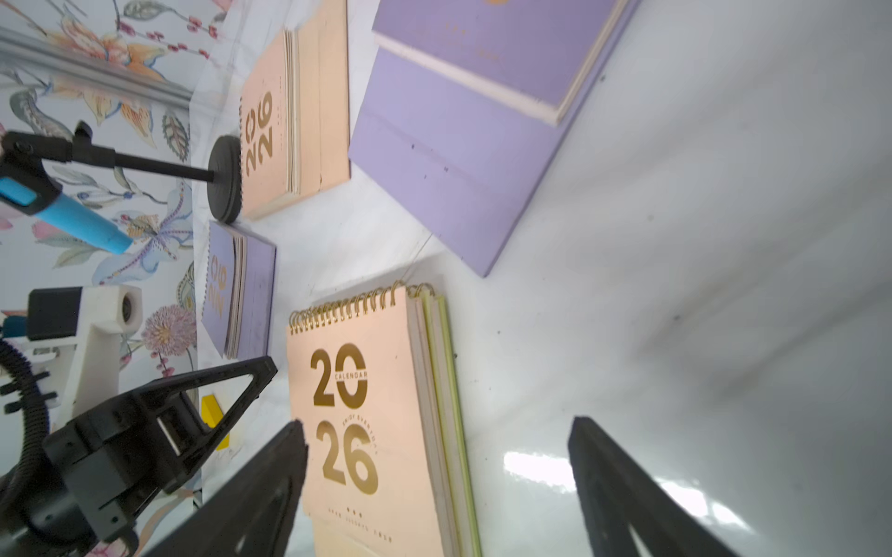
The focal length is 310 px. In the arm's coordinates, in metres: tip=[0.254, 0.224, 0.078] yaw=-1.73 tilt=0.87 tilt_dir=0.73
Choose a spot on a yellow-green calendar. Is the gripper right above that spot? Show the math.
Yellow-green calendar: at (453, 385)
Going straight down, the gripper lands at: (536, 389)
Error right in the image ≈ -0.045 m
Error up in the image ≈ -0.006 m
Image right, in the arm's axes = (cos(yaw), sin(yaw)) = (cos(-1.73), sin(-1.73)) = (-0.159, -0.987)
Image up, in the arm's axes = (-sin(yaw), cos(yaw)) = (0.987, -0.159)
Move = error right × image right + error up × image up = -0.045 × (-0.159, -0.987) + (-0.006) × (0.987, -0.159) = (0.001, 0.045) m
Goal = tip + move = (0.254, 0.224) + (0.001, 0.045) = (0.255, 0.269) m
Distance to move = √(0.001² + 0.045²) = 0.045 m
Lined up (within 0.02 m)? 0.045 ≥ 0.02, so no
